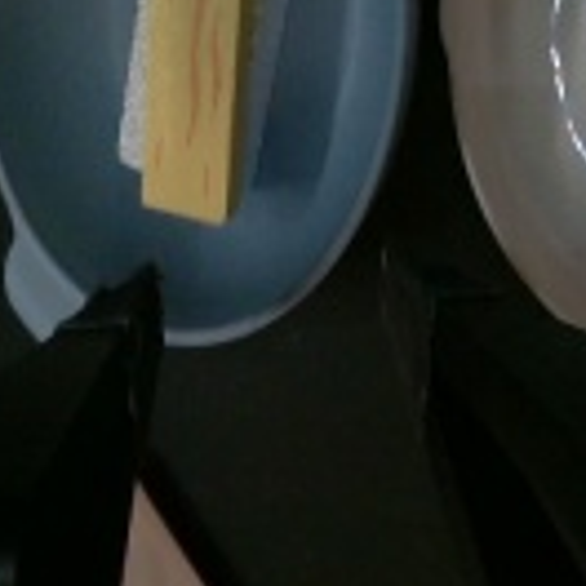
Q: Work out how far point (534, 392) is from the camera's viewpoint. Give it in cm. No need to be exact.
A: 9
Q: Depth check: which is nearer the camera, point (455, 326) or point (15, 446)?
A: point (15, 446)
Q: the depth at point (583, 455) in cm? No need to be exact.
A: 8
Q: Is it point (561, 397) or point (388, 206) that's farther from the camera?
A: point (388, 206)
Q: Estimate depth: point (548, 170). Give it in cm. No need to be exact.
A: 18
